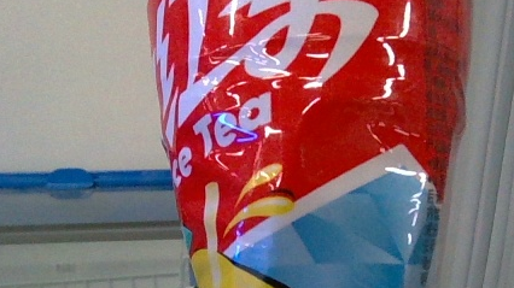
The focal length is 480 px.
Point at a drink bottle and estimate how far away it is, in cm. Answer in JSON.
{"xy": [311, 129], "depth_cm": 6.6}
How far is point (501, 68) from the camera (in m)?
0.646
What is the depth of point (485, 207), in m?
0.694
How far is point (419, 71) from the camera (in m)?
0.068
